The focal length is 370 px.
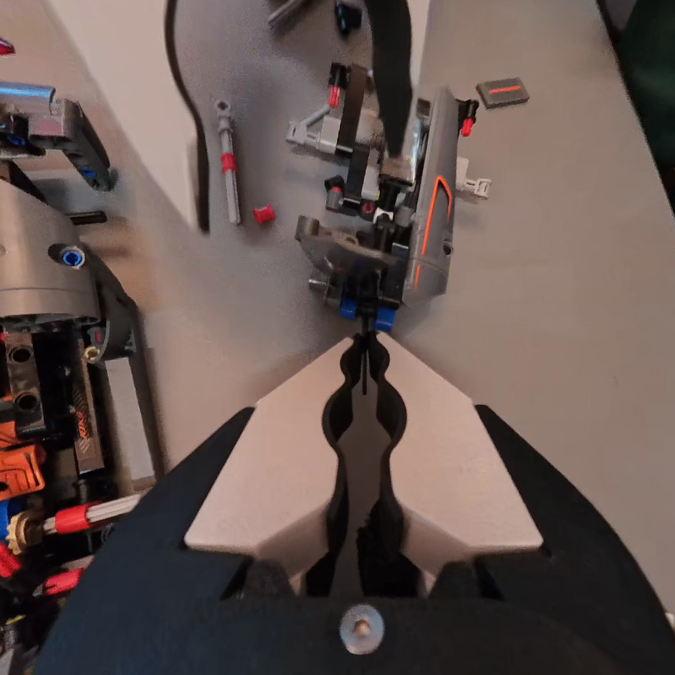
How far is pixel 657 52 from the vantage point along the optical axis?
23.5cm

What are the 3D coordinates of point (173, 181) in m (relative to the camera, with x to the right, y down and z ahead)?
(-0.040, -0.038, 0.101)

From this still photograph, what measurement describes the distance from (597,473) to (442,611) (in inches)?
6.85

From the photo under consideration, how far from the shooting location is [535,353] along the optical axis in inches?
7.32

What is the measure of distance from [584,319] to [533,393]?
5.7cm

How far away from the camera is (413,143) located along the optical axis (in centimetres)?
16.4

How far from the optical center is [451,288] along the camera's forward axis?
19.1 cm

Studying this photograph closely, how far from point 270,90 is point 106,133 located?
3.26 inches

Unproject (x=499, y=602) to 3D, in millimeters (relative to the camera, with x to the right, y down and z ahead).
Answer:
(23, 38, 46)

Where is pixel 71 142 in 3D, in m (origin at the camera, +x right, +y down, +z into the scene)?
(-0.097, -0.070, 0.153)

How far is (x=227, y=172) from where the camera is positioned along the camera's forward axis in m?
0.185

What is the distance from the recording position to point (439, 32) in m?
0.244

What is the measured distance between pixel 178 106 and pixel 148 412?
4.16 inches

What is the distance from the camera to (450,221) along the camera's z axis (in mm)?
173

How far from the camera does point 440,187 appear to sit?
0.553 ft

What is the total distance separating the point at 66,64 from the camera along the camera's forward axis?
19.7 cm
